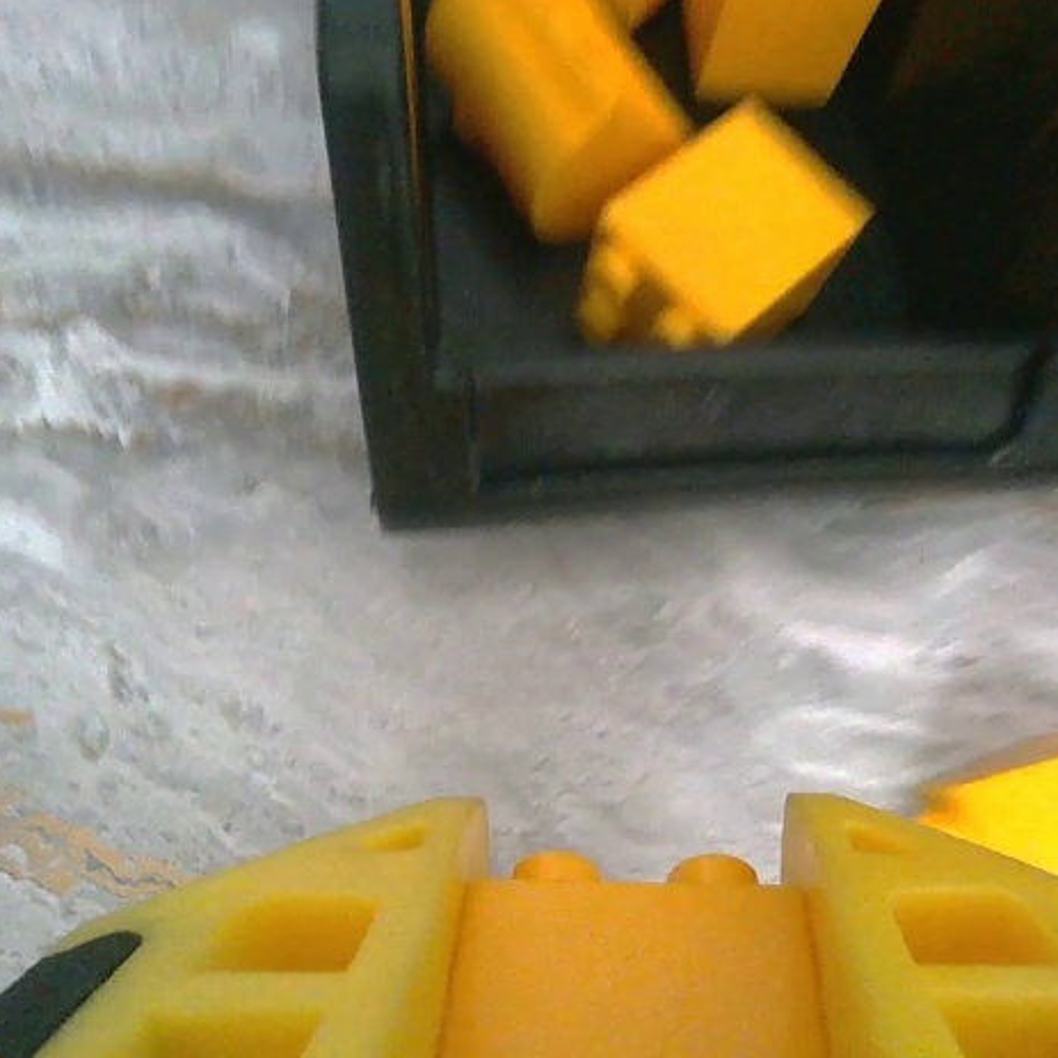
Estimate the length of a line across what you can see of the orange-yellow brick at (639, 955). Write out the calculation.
Physical size ≈ 2.9 cm
Opposite edges: (455, 955), (814, 955)
Size in pixels = 814 - 455 = 359 px
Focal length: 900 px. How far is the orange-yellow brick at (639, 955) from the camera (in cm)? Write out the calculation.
Distance from the camera = focal length × physical size / size in pixels = 900 × 2.9 / 359 = 7.3 cm
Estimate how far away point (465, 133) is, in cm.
18.4
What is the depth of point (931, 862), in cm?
7.4
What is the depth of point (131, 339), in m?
0.169
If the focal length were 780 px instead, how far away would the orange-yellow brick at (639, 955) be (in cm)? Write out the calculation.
Distance from the camera = focal length × physical size / size in pixels = 780 × 2.9 / 359 = 6.3 cm
